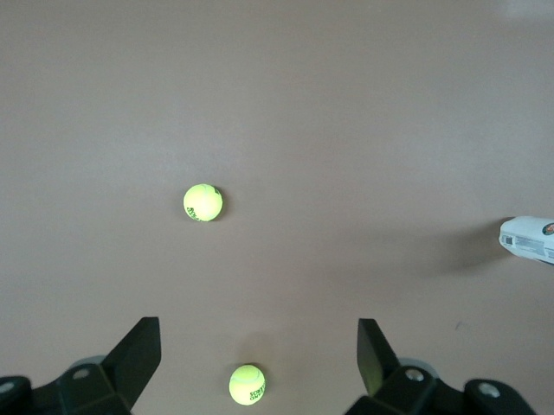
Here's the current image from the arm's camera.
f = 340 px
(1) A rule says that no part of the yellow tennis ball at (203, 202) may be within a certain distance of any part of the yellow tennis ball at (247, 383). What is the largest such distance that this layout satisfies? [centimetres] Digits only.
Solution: 28.5
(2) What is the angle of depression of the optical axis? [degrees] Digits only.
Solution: 86
